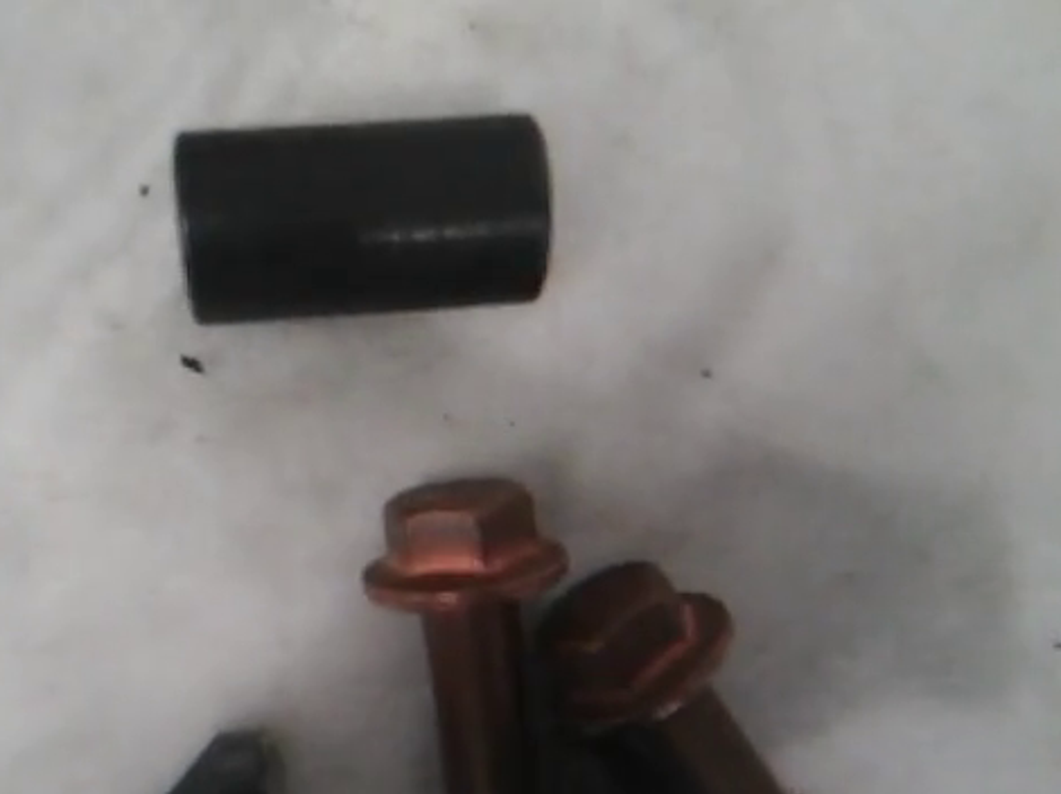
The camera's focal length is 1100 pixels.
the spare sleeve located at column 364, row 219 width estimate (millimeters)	17
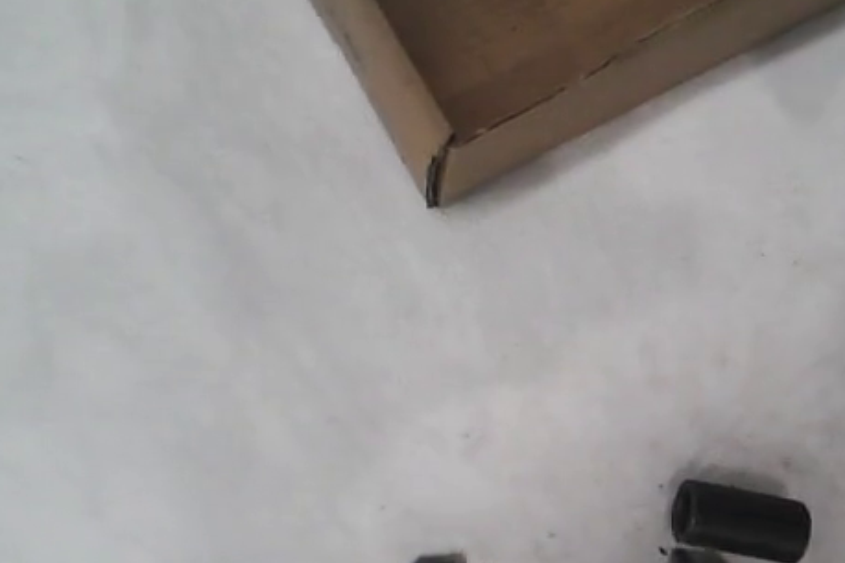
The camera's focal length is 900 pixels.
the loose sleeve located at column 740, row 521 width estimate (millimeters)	18
